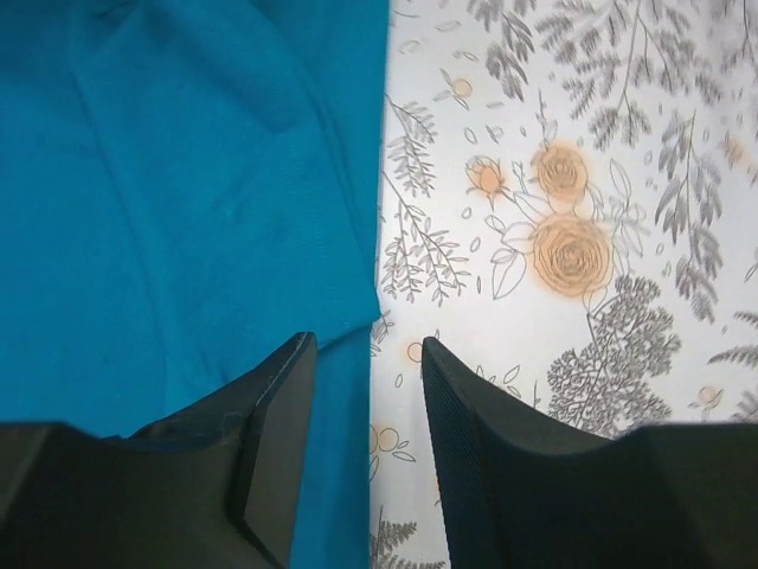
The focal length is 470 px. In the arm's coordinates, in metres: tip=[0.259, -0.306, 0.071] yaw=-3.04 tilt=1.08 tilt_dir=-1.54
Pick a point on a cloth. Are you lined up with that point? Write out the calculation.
Cloth: pixel (191, 165)
Where the gripper would land if lowered vertically: (352, 353)
Error right in the picture: about -0.070 m
Error up in the picture: about 0.080 m
Picture right, in the arm's axes = (cos(yaw), sin(yaw)) = (cos(-3.04), sin(-3.04)) = (-0.995, -0.101)
Picture up, in the arm's axes = (-sin(yaw), cos(yaw)) = (0.101, -0.995)
Move = error right * picture right + error up * picture up = -0.070 * (-0.995, -0.101) + 0.080 * (0.101, -0.995) = (0.078, -0.073) m
Goal = tip + move = (0.259, -0.306) + (0.078, -0.073) = (0.337, -0.379) m
Length of the move = sqrt(0.078^2 + (-0.073)^2) = 0.107 m
Lined up (within 0.02 m)? 0.107 >= 0.02, so no
